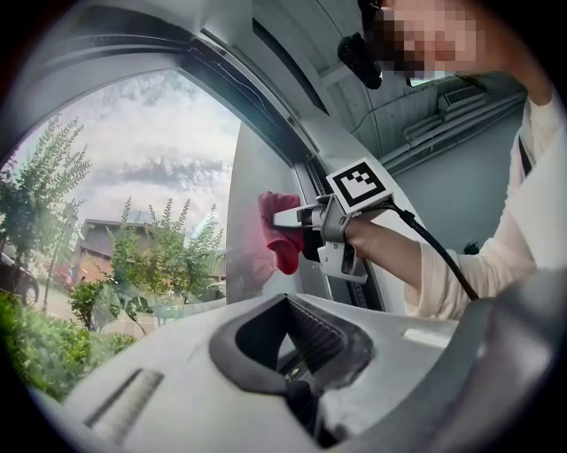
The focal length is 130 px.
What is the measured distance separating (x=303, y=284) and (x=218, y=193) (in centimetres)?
240.6

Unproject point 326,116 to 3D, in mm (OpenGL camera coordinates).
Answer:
(280, 754, -734)

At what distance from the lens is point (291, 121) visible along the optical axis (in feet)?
1.670

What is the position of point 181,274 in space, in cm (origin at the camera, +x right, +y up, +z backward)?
(-156.0, -72.0, -164.8)

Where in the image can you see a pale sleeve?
(483,266)

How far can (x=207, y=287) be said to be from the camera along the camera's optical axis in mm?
1819

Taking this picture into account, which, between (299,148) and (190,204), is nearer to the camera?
(299,148)

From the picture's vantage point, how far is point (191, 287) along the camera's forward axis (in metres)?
1.640

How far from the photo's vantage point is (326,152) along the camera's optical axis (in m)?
0.639

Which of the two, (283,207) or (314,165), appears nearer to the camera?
(283,207)

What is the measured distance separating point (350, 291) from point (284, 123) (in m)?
0.649

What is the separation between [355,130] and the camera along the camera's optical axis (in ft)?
4.498

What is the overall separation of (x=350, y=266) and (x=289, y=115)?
59.9 cm

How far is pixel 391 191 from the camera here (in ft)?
0.431

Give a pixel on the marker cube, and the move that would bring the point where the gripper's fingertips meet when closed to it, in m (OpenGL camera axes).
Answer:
[361, 183], offset (0.087, 0.108, -0.039)

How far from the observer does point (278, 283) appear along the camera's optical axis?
0.547 metres

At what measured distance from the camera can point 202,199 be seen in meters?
2.151

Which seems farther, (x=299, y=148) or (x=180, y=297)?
(x=180, y=297)

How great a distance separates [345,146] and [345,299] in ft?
2.201
